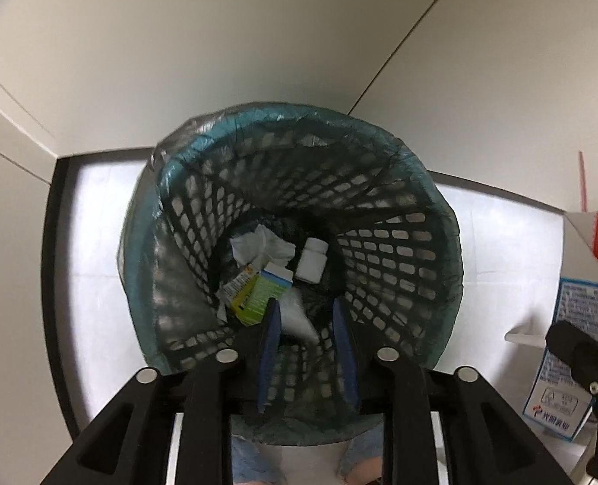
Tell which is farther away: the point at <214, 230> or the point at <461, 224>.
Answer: the point at <461, 224>
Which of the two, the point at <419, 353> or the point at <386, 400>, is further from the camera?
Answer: the point at <419, 353>
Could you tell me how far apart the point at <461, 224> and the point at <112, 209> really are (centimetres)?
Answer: 72.2 centimetres
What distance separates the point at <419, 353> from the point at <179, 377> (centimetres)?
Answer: 20.8 centimetres
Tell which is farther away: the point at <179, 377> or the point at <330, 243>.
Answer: the point at <330, 243>
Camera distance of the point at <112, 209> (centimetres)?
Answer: 38.6 centimetres
